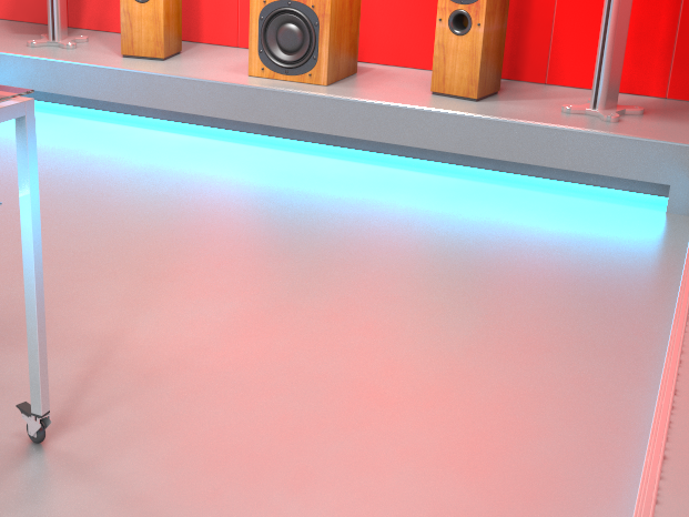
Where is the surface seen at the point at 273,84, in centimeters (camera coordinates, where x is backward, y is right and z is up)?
(-396, -29, 70)

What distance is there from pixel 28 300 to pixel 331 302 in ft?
3.24

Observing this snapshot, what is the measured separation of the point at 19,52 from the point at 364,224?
2077 mm

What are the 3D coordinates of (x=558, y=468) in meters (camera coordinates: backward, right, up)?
(-1.92, 0.41, -0.40)

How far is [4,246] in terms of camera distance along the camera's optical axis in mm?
2823

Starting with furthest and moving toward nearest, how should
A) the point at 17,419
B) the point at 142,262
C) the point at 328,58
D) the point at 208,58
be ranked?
the point at 208,58 > the point at 328,58 > the point at 142,262 > the point at 17,419

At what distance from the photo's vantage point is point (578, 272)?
2.89m

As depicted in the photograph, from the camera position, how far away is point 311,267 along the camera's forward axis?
281 centimetres

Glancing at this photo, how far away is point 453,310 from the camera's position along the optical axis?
2.59 meters

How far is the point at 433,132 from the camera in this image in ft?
12.1

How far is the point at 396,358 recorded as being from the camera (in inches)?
90.9

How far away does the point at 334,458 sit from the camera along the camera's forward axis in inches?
74.9

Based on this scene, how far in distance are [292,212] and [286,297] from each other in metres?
0.70

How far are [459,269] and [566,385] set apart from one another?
0.70 metres

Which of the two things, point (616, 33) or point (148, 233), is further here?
point (616, 33)

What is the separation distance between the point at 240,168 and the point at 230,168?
0.04 metres

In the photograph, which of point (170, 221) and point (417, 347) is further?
point (170, 221)

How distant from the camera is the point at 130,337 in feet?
7.64

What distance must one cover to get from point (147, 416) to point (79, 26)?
355 centimetres

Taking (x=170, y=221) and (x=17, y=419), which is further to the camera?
(x=170, y=221)

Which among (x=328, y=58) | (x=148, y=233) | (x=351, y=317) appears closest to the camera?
(x=351, y=317)

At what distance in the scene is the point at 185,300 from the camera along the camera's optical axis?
2.55 metres

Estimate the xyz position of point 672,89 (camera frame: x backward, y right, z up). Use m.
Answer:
(-4.09, 1.36, 0.70)
